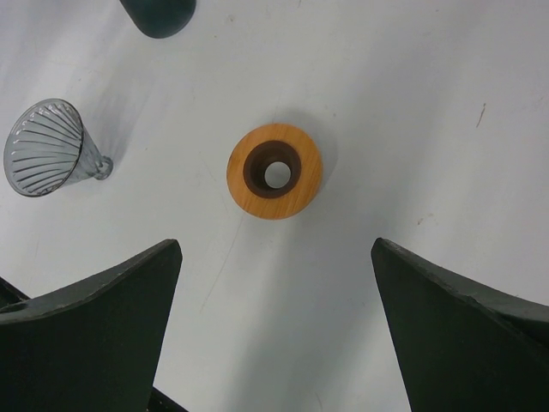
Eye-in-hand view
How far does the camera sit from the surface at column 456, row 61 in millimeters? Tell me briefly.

331 mm or so.

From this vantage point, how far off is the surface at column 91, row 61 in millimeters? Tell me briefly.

472 mm, roughly.

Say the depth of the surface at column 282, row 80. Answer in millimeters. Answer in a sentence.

Its depth is about 381 mm.

